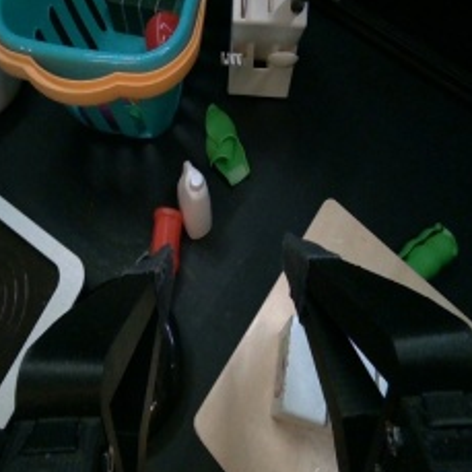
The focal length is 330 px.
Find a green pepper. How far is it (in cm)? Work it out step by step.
Position in the image: (223, 143)
Edge pixels: (207, 150), (237, 138)
Size in pixels = √((237 − 207)² + (150 − 138)²) = 32 px
Actual size ≈ 3.8 cm
Distance = focal length × actual size / size in pixels = 330 × 3.8 / 32 = 39.2 cm
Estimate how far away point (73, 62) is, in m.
0.278
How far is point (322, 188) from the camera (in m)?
0.378
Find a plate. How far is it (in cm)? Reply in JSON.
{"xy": [339, 231], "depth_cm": 27.8}
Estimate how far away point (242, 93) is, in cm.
42.3
